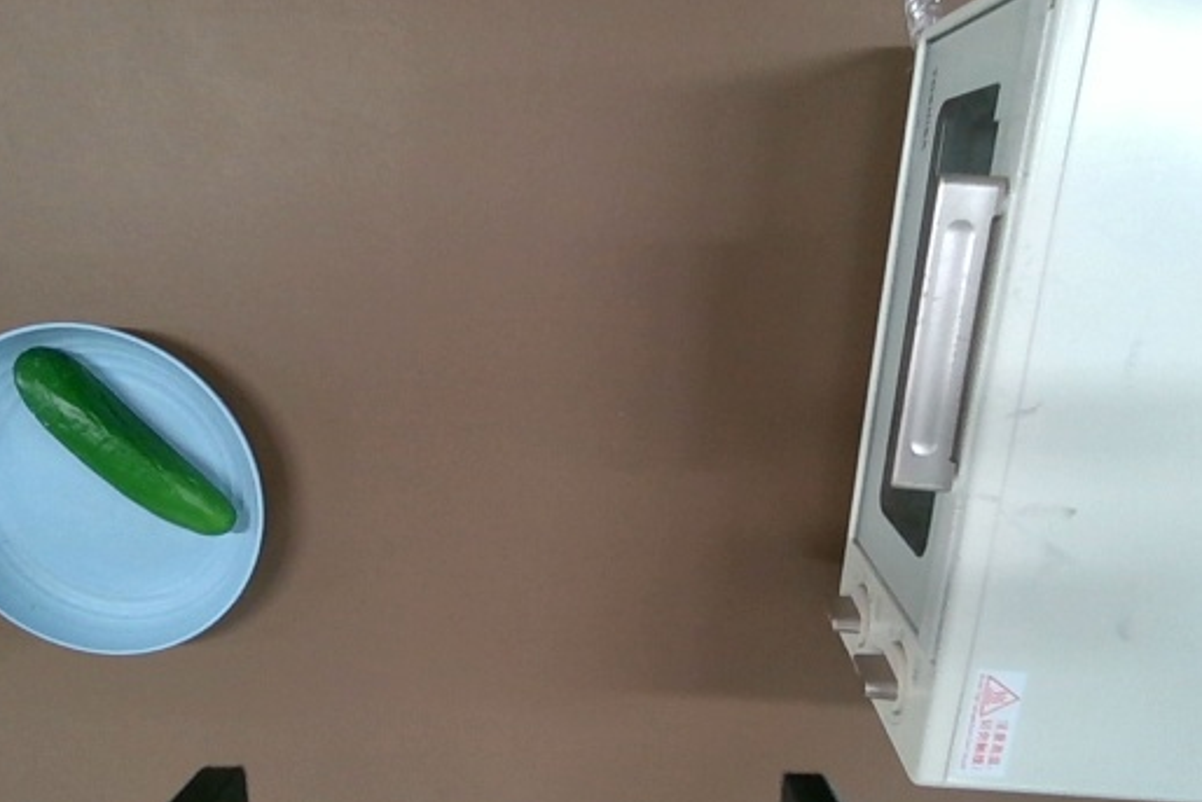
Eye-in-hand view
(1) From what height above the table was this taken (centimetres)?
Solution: 56.9
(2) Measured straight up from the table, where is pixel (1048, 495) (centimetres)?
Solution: 20.8
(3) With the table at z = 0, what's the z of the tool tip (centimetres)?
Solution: 43.6
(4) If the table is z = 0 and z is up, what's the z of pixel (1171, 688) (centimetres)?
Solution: 21.0
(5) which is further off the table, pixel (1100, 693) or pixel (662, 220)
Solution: pixel (1100, 693)
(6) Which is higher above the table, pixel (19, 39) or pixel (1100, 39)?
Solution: pixel (1100, 39)
